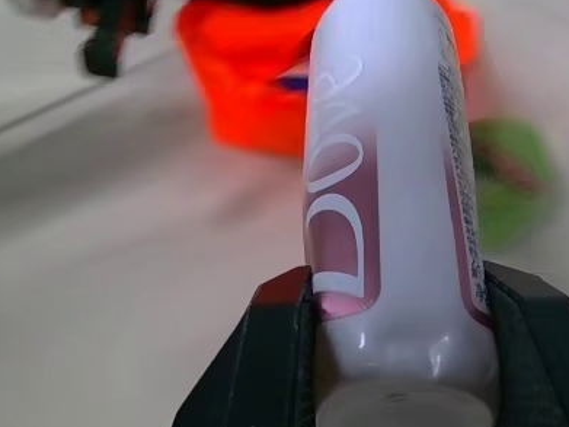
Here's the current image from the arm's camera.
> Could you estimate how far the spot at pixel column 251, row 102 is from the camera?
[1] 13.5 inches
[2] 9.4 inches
2
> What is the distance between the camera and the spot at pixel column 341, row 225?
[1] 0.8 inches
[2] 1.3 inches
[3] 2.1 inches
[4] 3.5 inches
4
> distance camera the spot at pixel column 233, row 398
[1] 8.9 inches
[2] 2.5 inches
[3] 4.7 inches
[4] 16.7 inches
2
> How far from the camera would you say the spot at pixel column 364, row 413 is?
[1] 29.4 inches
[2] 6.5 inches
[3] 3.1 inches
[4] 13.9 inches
3
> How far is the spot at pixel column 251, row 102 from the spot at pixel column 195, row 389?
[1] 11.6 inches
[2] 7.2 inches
2
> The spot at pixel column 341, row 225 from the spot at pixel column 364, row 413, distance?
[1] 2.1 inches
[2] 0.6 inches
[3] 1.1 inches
3
